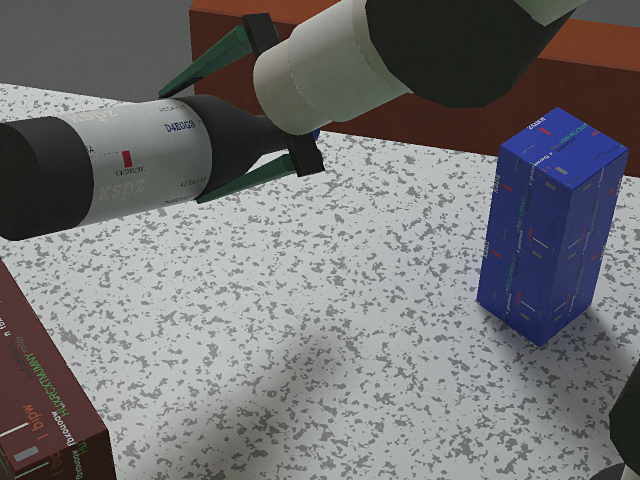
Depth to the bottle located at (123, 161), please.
32.6 inches
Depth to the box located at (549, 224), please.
38.0 inches
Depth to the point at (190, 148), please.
34.4 inches
